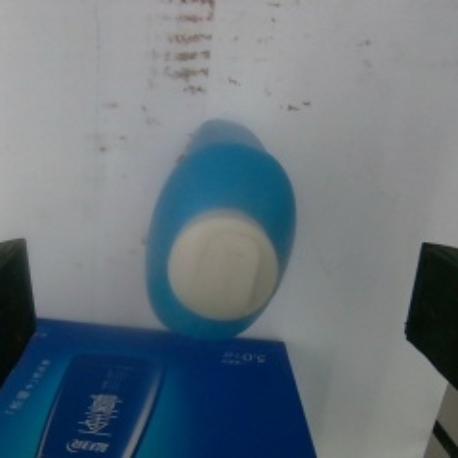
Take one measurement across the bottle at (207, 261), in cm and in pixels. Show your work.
Real size ≈ 7.1 cm
Endpoints: (174, 328), (264, 147)
Size in the image = √((264 − 174)² + (328 − 147)²) = 202 px
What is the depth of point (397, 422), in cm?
35.6
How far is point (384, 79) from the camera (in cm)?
28.6
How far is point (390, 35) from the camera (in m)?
0.28
